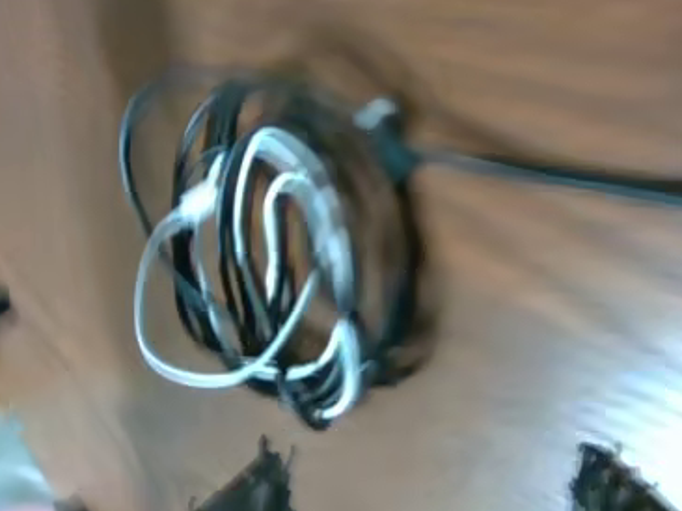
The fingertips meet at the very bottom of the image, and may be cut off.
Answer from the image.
the coil at pixel (269,262) lateral side relative to the gripper = left
tool tip to the coil at pixel (269,262) along axis (inches) = 7
